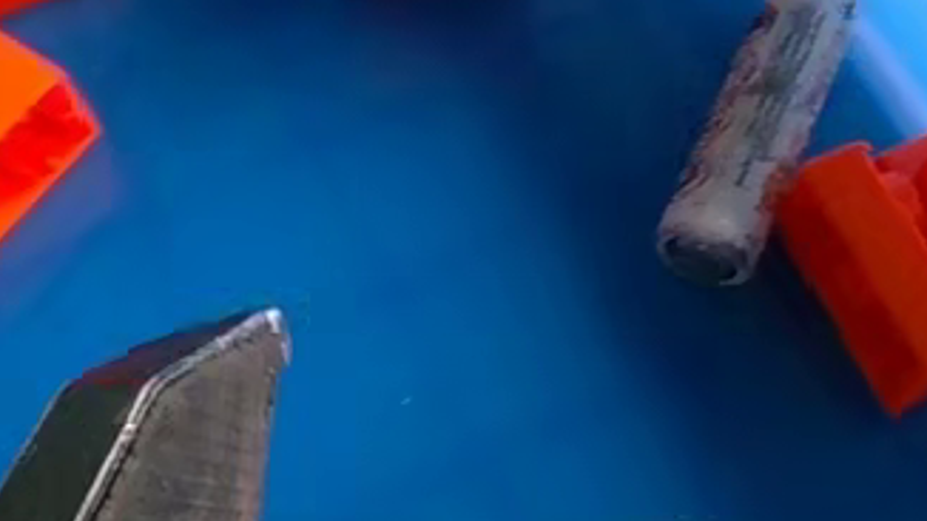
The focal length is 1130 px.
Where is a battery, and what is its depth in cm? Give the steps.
Pixel: (743, 160)
Edges: (713, 102), (805, 141)
Size in pixels = √((805 − 713)² + (141 − 102)²) = 100 px
Actual size ≈ 1.5 cm
Distance from the camera = focal length × actual size ÷ size in pixels = 1130 × 1.5 ÷ 100 = 16.9 cm
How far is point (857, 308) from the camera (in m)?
0.16
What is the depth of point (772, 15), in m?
0.17
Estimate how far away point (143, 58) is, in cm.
18.2
